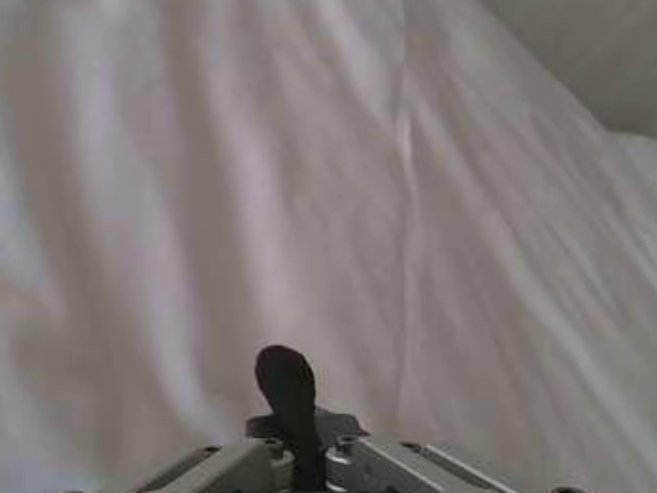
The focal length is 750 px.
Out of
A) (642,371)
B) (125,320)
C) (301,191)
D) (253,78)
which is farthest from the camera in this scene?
(642,371)

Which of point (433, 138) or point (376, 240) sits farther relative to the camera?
point (433, 138)

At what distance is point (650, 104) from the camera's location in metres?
3.435

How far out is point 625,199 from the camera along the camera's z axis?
0.955m

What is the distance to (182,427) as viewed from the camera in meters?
0.216

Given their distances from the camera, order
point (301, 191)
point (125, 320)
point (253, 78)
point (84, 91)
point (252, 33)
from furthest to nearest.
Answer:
point (252, 33)
point (253, 78)
point (301, 191)
point (84, 91)
point (125, 320)

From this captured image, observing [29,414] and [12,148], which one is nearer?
[29,414]

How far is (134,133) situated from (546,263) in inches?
13.74

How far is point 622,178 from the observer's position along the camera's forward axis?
1.056 meters

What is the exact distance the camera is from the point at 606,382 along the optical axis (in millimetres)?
473

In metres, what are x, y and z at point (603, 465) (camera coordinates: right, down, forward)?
(0.141, 0.114, 0.397)

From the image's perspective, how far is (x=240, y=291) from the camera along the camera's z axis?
0.913 ft

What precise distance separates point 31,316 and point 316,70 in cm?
33.4

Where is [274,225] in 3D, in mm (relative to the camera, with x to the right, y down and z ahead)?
(-24, -9, 320)

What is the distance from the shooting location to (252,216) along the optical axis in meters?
0.315

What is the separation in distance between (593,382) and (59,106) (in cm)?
34.6

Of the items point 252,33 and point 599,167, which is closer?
point 252,33

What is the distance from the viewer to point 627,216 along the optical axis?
2.867 feet

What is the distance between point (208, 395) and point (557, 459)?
206 millimetres

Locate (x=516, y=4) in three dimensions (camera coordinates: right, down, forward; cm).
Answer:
(78.6, -102.4, 324.6)

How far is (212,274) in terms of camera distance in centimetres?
27.3

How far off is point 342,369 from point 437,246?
5.66 inches

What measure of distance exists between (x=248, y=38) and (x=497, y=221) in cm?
21.2
